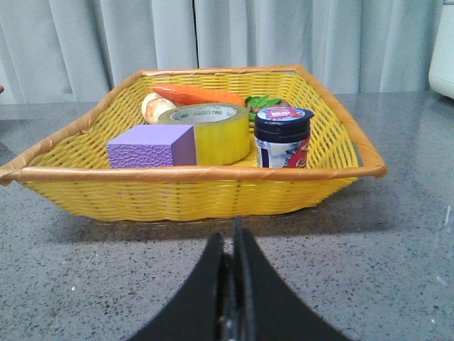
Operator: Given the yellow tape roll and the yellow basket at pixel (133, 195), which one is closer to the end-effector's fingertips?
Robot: the yellow basket
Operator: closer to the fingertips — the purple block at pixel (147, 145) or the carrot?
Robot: the purple block
